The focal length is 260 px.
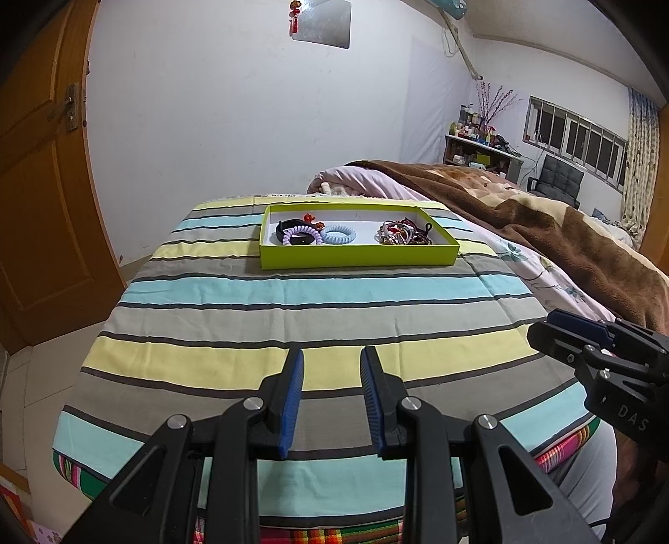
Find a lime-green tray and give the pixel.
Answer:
[360,257]

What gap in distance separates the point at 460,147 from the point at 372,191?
6.992 feet

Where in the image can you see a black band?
(298, 237)

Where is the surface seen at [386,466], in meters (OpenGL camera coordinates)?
(0.038, -0.122, -0.142)

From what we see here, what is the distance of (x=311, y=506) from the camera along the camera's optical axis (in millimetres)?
118

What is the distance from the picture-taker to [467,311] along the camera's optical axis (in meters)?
0.28

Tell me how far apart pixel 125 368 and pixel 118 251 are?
1.27 metres

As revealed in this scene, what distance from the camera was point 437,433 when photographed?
60 mm

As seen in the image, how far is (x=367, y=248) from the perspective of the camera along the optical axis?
0.32 meters

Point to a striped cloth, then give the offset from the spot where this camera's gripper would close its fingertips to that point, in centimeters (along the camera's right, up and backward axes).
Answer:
(293, 318), offset (-3.7, 0.3, -12.5)

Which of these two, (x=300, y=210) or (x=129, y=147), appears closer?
(x=300, y=210)

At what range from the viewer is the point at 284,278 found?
0.30 meters

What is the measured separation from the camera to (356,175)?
764 millimetres

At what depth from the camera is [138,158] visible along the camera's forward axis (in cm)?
84.5

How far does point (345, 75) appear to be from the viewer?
1.19 meters

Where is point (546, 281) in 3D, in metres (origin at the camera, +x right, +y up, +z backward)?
(0.504, 0.013, -0.441)

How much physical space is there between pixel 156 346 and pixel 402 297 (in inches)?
10.74

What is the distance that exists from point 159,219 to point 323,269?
1200 mm

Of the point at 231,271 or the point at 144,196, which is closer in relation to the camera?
the point at 231,271

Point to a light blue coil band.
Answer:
(340, 234)

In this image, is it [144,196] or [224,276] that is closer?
[224,276]
